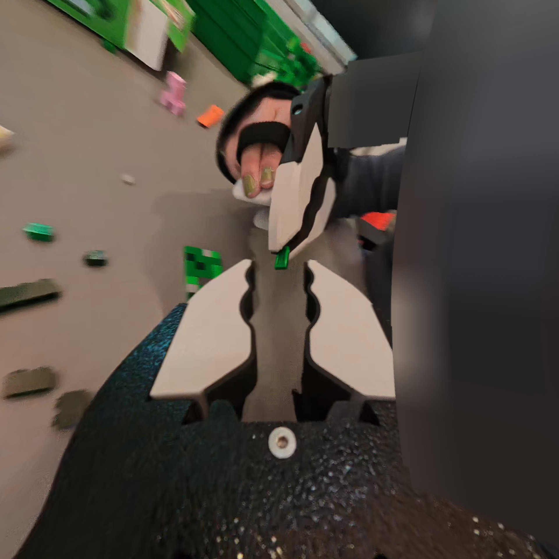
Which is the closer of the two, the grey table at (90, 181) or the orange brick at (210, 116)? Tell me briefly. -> The grey table.
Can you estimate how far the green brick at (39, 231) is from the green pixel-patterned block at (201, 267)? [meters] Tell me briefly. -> roughly 0.105 m
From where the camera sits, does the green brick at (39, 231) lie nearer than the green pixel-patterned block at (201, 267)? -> yes
